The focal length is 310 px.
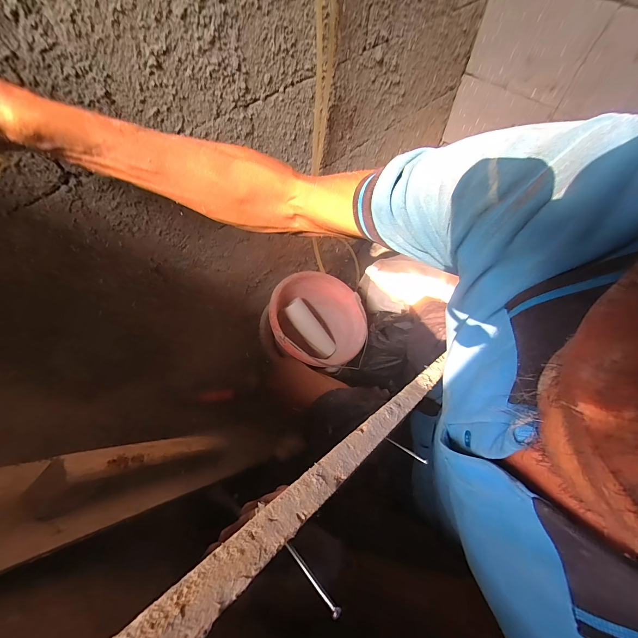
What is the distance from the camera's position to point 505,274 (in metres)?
0.19

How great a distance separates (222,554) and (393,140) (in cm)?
103.4

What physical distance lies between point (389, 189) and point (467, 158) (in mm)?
65

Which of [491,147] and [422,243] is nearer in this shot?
[491,147]

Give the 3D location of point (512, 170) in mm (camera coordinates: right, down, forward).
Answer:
(110, -84, 173)

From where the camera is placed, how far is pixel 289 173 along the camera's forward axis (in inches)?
12.73

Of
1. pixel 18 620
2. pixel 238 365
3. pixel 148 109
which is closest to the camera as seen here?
pixel 18 620

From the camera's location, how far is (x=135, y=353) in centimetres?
79.3

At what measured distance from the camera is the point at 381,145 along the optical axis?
86.9 cm

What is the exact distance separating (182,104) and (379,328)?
2.020ft

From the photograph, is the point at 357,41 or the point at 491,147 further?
the point at 357,41

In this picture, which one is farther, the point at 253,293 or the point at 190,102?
the point at 253,293

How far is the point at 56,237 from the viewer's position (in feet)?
1.53

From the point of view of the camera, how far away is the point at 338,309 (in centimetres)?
82.7

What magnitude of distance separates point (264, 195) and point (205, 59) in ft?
0.97

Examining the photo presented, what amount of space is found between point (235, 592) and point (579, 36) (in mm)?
1136

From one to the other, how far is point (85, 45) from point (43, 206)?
0.21 meters

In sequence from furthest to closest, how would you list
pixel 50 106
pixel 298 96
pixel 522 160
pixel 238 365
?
pixel 238 365
pixel 298 96
pixel 50 106
pixel 522 160

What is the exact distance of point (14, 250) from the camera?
44.5 centimetres

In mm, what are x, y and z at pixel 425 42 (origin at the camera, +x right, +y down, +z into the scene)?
(260, -675, 745)

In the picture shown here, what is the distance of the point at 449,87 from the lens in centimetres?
92.7

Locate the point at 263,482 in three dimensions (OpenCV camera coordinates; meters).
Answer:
(-0.133, 0.393, 0.736)

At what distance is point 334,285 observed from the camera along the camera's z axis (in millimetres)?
797
